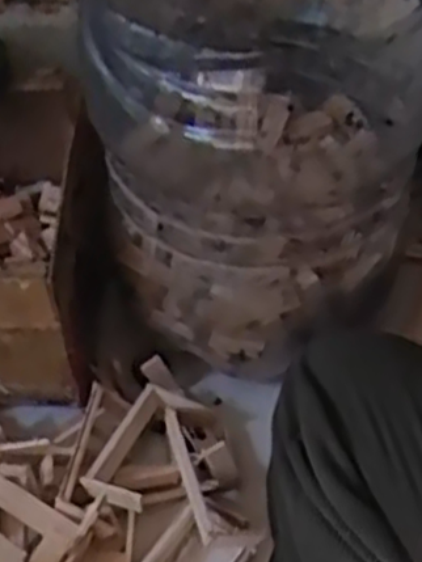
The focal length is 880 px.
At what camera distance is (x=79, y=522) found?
0.597 metres

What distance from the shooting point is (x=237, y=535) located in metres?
0.622

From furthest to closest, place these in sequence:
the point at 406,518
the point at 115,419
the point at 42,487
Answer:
the point at 115,419
the point at 42,487
the point at 406,518

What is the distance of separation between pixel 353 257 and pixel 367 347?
77 mm

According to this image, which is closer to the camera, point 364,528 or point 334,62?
point 364,528

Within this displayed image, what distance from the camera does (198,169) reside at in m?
0.596

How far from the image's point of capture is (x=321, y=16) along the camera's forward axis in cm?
71.1

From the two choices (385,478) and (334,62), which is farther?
(334,62)

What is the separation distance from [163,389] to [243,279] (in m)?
0.121

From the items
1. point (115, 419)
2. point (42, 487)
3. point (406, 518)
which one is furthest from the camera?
point (115, 419)

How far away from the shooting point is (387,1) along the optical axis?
66.7cm

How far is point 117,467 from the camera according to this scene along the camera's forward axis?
25.32 inches

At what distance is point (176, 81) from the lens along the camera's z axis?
1.764ft

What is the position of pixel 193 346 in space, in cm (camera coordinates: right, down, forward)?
(-1.4, 5.1, 69.0)

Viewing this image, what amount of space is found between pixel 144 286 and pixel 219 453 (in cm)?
14.0

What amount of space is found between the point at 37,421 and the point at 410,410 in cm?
31.4

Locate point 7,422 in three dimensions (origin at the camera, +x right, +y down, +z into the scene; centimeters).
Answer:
(-16.9, 11.7, 71.8)

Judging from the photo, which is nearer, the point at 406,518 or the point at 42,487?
the point at 406,518

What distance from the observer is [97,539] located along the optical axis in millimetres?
625

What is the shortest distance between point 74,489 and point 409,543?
0.238 metres

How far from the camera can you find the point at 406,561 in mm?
520

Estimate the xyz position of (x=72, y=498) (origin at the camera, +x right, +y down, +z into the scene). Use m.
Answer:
(-0.099, 0.155, 0.613)

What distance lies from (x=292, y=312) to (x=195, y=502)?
156 millimetres
